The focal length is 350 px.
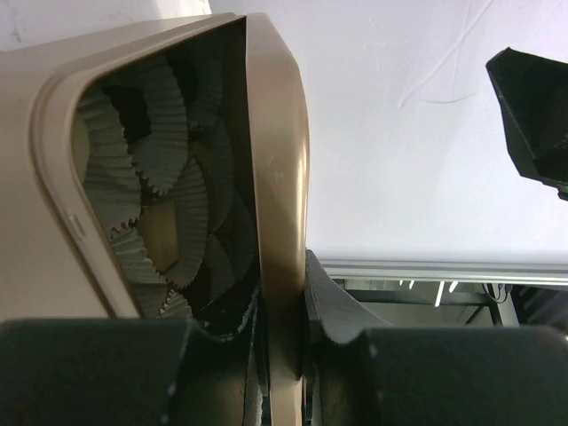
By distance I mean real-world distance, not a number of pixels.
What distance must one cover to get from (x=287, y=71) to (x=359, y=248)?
66.3 cm

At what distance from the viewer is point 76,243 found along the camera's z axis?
0.248ft

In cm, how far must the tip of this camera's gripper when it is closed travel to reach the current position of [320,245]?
58.0

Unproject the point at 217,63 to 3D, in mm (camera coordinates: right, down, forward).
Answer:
(-48, -102, 234)

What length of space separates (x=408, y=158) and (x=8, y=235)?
1.631 ft

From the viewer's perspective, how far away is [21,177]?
0.067m

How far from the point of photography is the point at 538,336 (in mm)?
33

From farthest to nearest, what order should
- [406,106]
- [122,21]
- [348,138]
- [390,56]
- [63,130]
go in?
1. [348,138]
2. [406,106]
3. [390,56]
4. [122,21]
5. [63,130]

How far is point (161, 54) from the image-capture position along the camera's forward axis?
0.170 m

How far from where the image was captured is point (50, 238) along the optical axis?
0.074 metres

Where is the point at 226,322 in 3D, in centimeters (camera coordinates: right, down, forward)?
(-1.3, 2.3, 7.4)

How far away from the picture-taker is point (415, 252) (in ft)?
2.331

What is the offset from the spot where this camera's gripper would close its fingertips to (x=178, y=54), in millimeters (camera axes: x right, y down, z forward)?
(-64, -113, 56)

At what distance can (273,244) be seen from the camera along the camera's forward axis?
90mm

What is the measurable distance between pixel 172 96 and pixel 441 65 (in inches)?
12.74

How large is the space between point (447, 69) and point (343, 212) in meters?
0.298

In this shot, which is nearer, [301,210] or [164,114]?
[301,210]

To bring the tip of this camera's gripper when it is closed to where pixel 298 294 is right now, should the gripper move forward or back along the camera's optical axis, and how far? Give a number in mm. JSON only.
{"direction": "back", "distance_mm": 51}

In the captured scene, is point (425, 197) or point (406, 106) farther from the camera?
point (425, 197)

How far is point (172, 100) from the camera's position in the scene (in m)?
0.183

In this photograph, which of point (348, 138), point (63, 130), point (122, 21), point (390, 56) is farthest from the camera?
point (348, 138)

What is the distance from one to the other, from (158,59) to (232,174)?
0.119 m

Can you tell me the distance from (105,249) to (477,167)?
1.763 ft

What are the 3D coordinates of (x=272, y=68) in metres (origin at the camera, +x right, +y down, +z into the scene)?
(-0.004, -0.036, 0.085)

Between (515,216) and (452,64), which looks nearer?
(452,64)

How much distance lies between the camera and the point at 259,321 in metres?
0.087

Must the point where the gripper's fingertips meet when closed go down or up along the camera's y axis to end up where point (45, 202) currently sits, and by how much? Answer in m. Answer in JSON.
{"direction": "up", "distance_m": 0.021}
